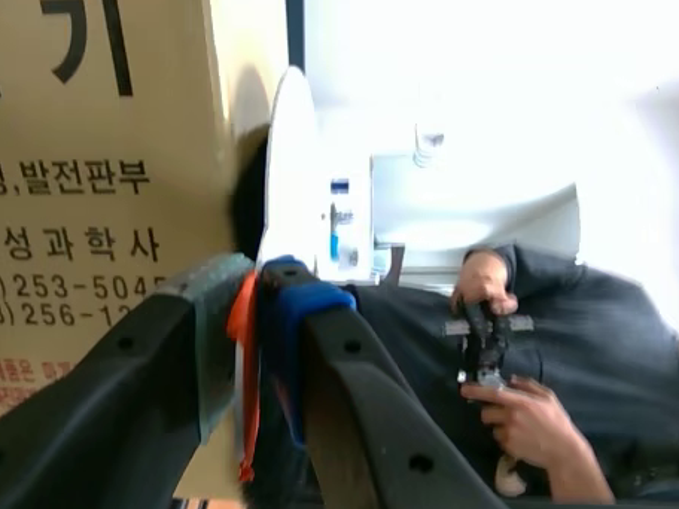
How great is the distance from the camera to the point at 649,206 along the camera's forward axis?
8.230 ft

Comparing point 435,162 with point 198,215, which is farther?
point 435,162

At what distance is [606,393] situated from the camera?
0.904 metres

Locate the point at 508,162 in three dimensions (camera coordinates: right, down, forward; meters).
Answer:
(0.743, -0.404, 2.611)

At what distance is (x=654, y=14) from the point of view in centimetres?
191.4

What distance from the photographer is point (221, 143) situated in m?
0.120

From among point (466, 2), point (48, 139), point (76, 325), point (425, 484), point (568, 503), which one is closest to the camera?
point (425, 484)

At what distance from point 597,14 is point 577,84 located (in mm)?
481

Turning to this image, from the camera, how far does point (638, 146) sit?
99.99 inches

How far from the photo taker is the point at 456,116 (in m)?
2.632

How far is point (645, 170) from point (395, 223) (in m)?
1.191

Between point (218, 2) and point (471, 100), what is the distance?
2.600 metres

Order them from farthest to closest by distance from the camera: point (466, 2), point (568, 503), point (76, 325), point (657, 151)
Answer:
point (657, 151) > point (466, 2) > point (568, 503) > point (76, 325)

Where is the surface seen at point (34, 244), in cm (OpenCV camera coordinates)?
(-7.2, -0.2, 13.3)

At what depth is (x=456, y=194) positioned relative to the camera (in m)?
2.857

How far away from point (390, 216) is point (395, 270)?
1.195 feet

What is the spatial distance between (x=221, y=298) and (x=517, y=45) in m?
2.259

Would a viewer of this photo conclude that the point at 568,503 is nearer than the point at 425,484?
No

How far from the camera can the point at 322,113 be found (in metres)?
2.706

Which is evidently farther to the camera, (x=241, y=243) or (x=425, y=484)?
(x=241, y=243)

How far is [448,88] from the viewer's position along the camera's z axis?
2.467 meters

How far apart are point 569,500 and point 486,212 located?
234.4cm

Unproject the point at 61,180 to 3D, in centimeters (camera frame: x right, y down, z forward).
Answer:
(-6.1, -1.6, 12.5)
